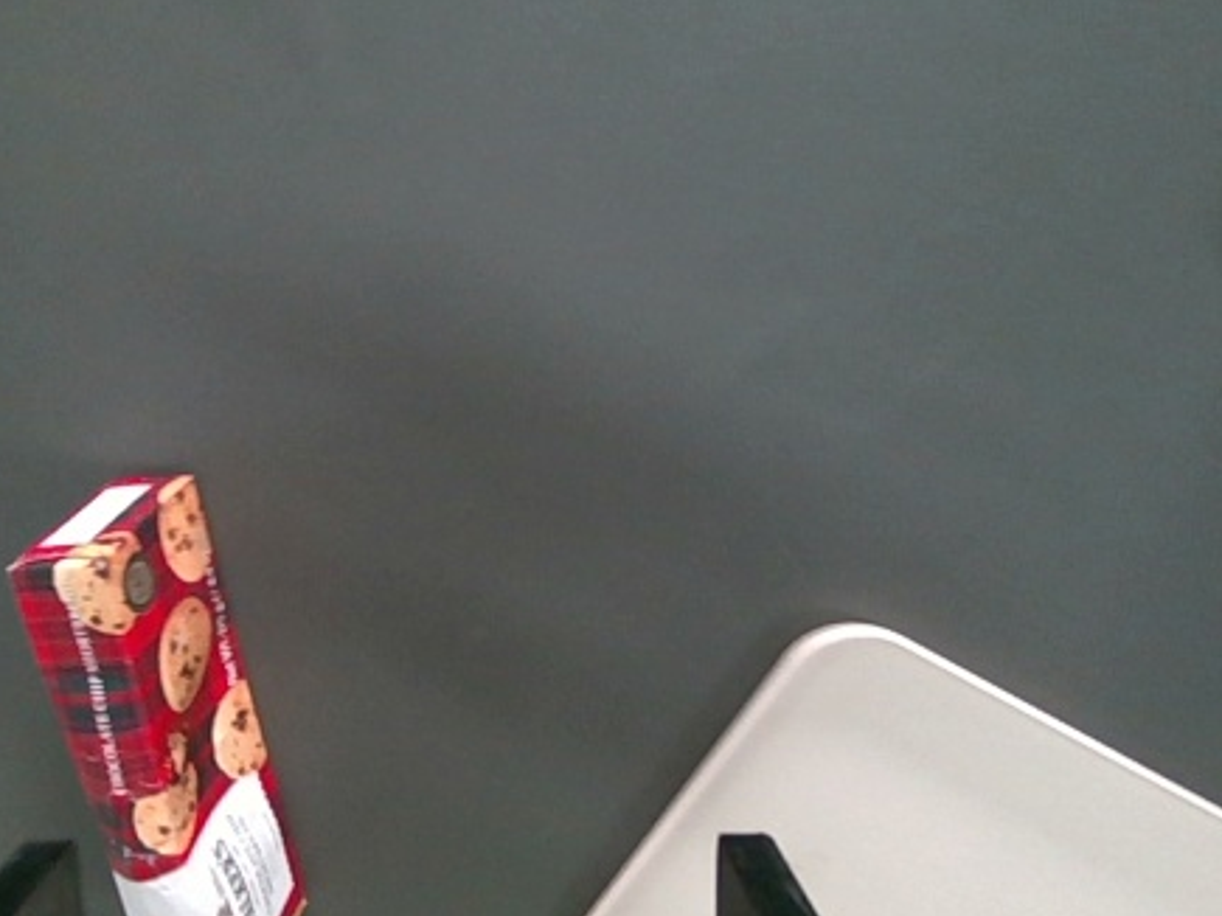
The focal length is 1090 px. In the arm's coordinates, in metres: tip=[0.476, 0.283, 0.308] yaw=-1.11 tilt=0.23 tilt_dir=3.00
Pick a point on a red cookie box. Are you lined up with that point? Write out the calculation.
Red cookie box: pixel (122, 602)
Where the gripper would land: (535, 357)
Offset right in the picture ≈ -0.161 m
Offset up in the picture ≈ -0.088 m
Picture right, in the arm's axes = (cos(yaw), sin(yaw)) = (cos(-1.11), sin(-1.11)) = (0.445, -0.896)
Picture up, in the arm's axes = (-sin(yaw), cos(yaw)) = (0.896, 0.445)
Move = offset right × picture right + offset up × picture up = -0.161 × (0.445, -0.896) + (-0.088) × (0.896, 0.445) = (-0.150, 0.105) m
Target = tip + move = (0.476, 0.283) + (-0.150, 0.105) = (0.326, 0.388) m
Distance to move = √((-0.150)² + 0.105²) = 0.183 m
Lined up (within 0.02 m)? 0.183 ≥ 0.02, so no
